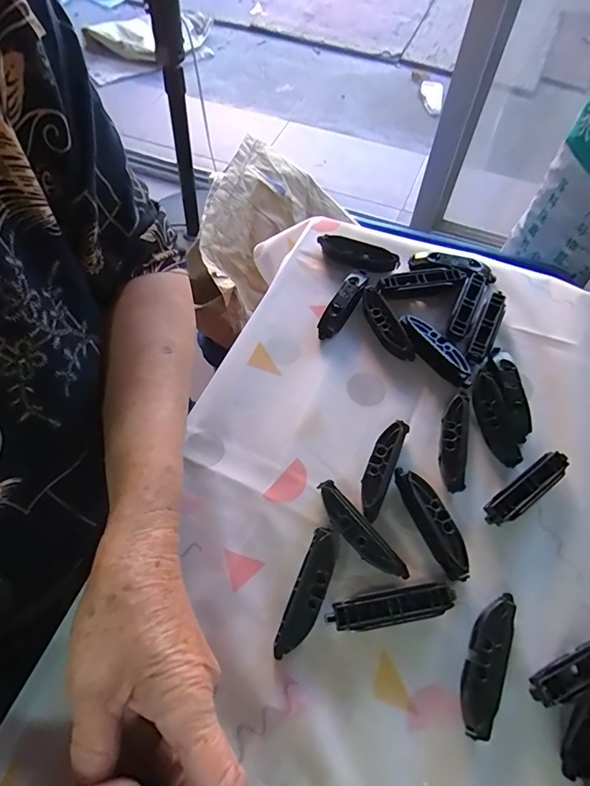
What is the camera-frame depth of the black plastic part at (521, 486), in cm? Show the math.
Opposite edges: (487, 523), (566, 456)
Actual size across the view ≈ 7.4 cm
Size in pixels = √((566 − 487)² + (523 − 456)²) = 104 px
Focal length ≈ 450 px
Distance = focal length × actual size ÷ size in pixels = 450 × 7.4 ÷ 104 = 32.0 cm
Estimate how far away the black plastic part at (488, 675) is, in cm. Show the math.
Opposite edges: (504, 593), (473, 740)
Actual size across the view ≈ 9.1 cm
Size in pixels = √((504 − 473)² + (740 − 593)²) = 150 px
Distance = focal length × actual size ÷ size in pixels = 450 × 9.1 ÷ 150 = 27.3 cm
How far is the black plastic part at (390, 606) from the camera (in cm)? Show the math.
Opposite edges: (325, 619), (455, 595)
Actual size across the view ≈ 8.5 cm
Size in pixels = √((455 − 325)² + (619 − 595)²) = 132 px
Distance = focal length × actual size ÷ size in pixels = 450 × 8.5 ÷ 132 = 29.0 cm
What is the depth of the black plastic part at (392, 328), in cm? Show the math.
Opposite edges: (365, 289), (411, 361)
Actual size across the view ≈ 7.7 cm
Size in pixels = √((411 − 365)² + (361 − 289)²) = 85 px
Distance = focal length × actual size ÷ size in pixels = 450 × 7.7 ÷ 85 = 40.8 cm
